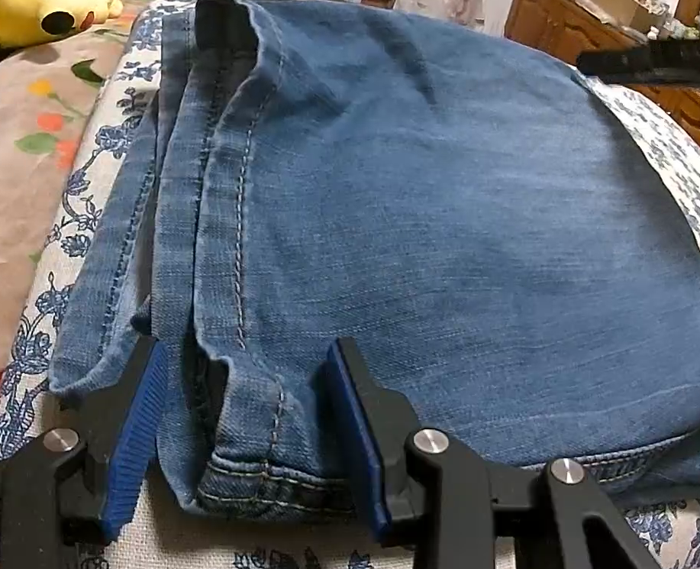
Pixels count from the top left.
- What distance separates the wooden cabinet @ (579, 31) from the yellow plush toy @ (45, 1), in inches? Number only.
= 74.2
- Please report the distance between the lens and the yellow plush toy @ (45, 1). [inches] Number only.
= 23.1
- Estimate, in the real 3D scene, the distance from point (463, 172) to point (281, 93). [inches] Number only.
= 3.1
